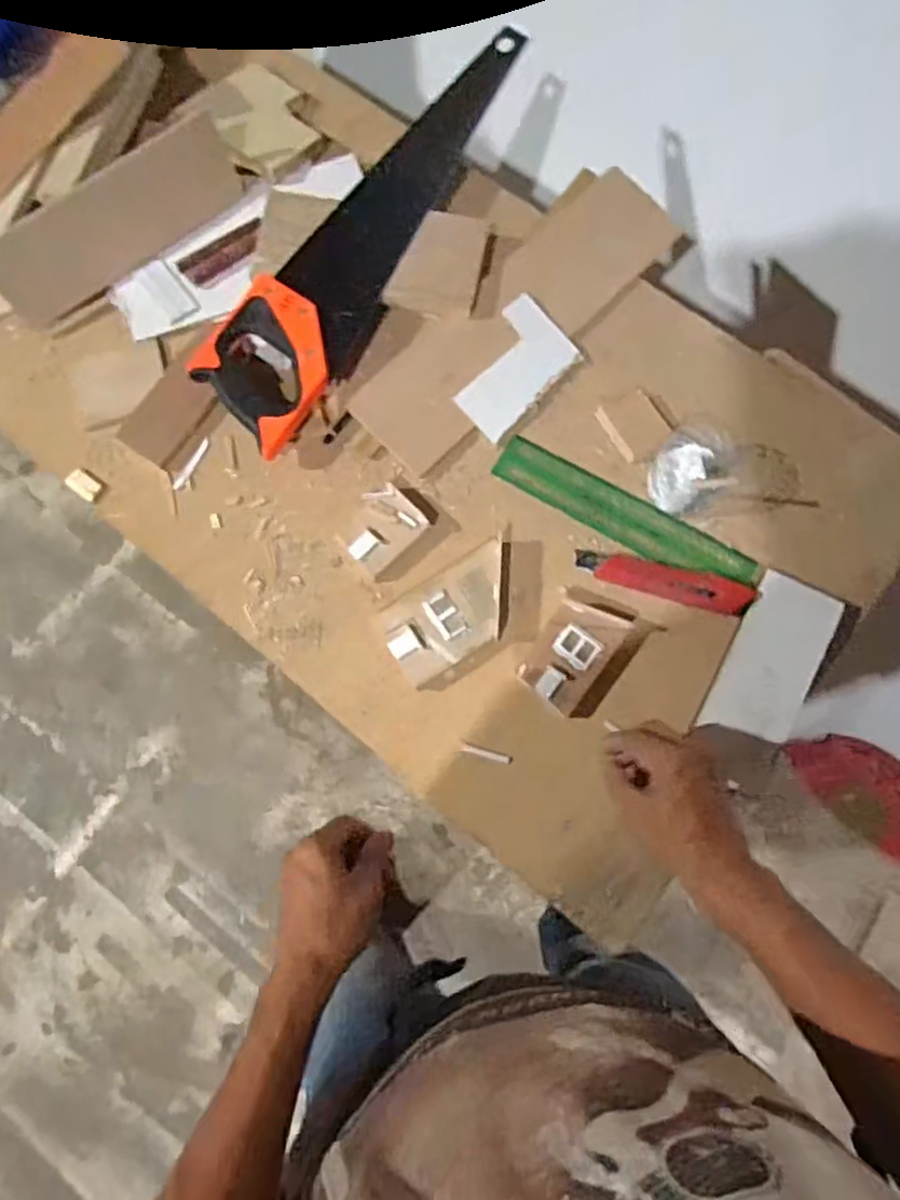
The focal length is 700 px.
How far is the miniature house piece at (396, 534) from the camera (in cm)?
65.2
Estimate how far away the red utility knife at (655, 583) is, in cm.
63.9
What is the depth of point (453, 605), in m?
0.620
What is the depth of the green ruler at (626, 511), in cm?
65.8
